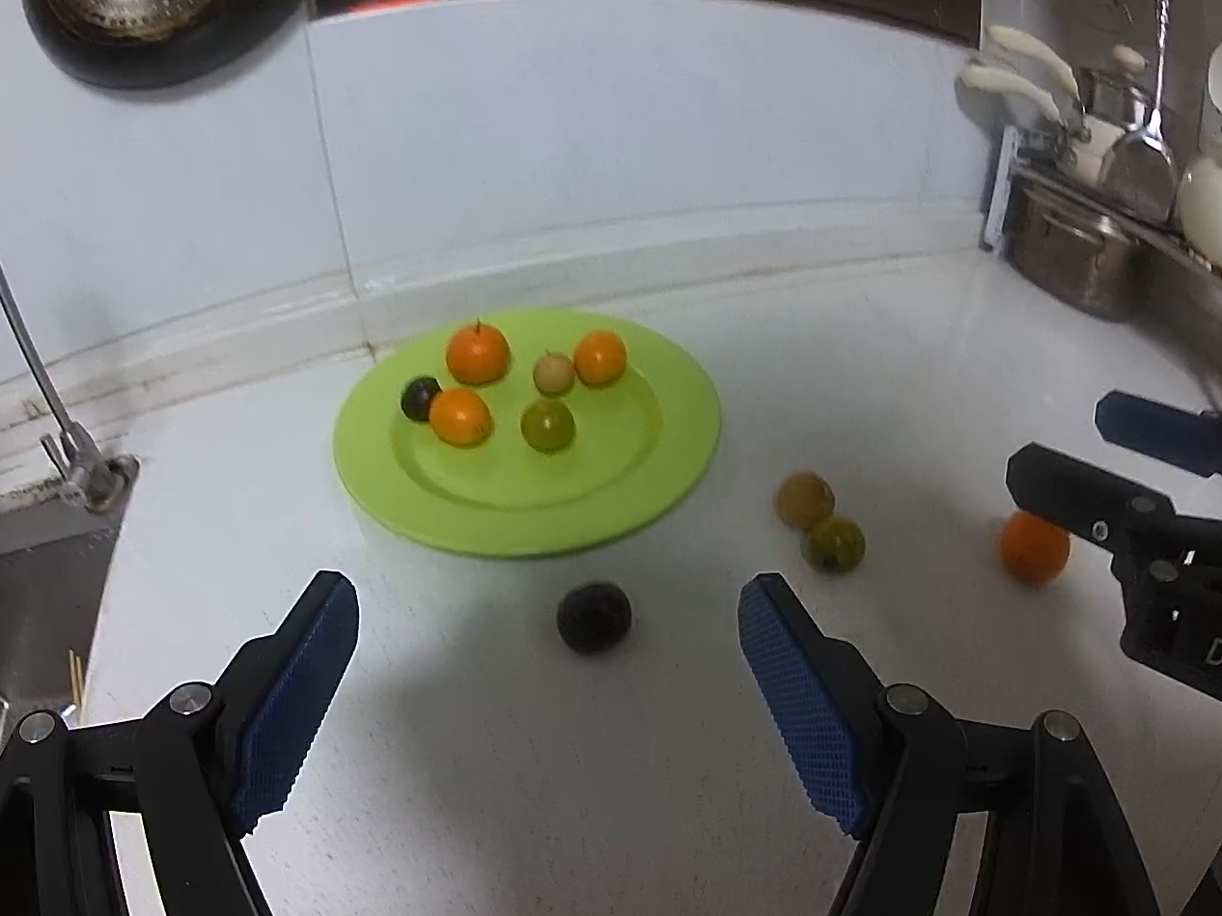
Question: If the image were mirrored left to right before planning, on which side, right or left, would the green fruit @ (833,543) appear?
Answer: left

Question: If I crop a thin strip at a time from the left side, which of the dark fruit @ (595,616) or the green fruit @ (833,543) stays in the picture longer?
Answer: the green fruit

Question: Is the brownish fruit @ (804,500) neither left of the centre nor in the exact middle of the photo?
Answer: yes

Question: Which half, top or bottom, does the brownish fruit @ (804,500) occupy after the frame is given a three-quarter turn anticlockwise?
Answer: bottom

